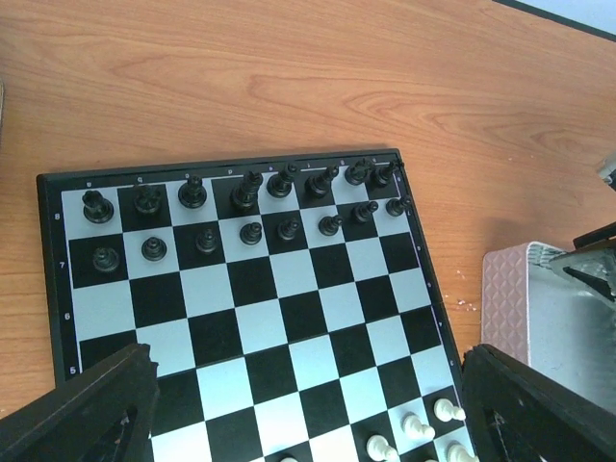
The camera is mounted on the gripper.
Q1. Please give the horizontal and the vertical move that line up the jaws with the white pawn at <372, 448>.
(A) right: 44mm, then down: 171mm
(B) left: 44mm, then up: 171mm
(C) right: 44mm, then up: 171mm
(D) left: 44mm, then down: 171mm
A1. A

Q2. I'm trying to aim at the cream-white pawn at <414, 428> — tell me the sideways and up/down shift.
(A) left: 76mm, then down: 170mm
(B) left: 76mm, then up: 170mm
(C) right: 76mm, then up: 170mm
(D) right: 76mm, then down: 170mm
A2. D

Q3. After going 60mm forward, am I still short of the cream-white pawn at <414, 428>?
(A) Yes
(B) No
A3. A

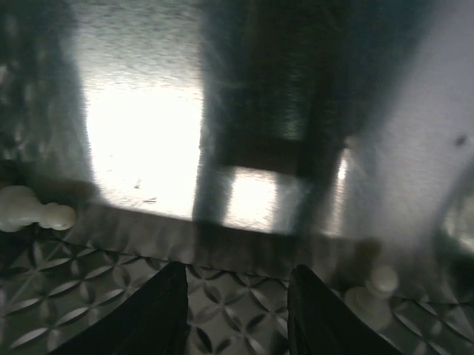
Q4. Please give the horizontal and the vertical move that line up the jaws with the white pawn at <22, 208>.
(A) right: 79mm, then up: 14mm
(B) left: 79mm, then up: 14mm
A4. B

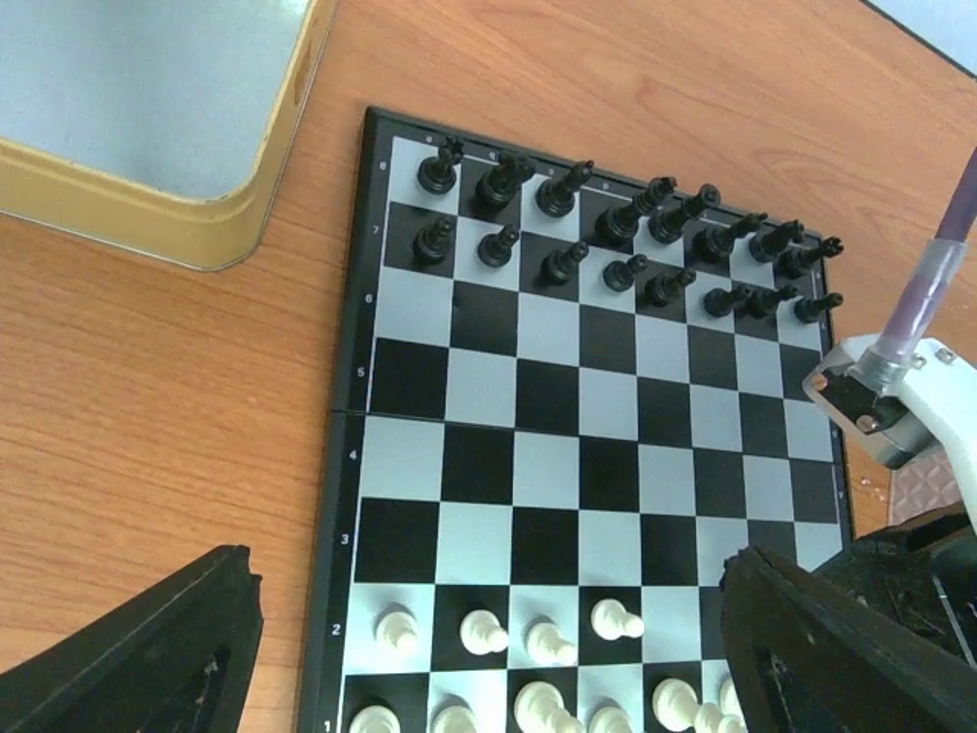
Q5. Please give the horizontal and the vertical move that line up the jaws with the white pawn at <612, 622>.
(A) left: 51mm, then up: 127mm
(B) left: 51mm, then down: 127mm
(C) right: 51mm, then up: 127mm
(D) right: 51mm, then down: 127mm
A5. D

